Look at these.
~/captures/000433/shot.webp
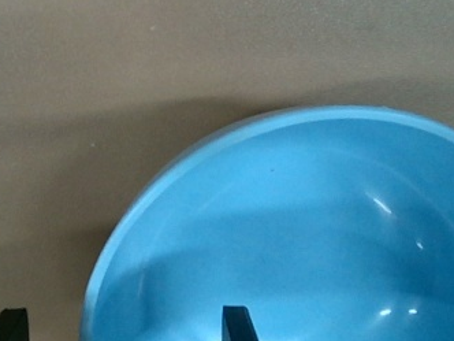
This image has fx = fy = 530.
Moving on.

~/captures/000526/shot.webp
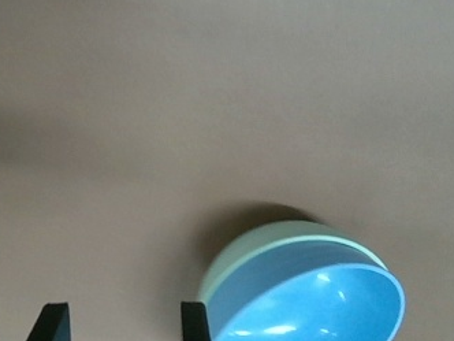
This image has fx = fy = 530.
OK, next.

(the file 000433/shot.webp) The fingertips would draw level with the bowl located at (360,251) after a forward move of 2.8 cm.
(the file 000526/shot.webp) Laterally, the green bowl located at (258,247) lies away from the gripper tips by 6.9 cm to the right.
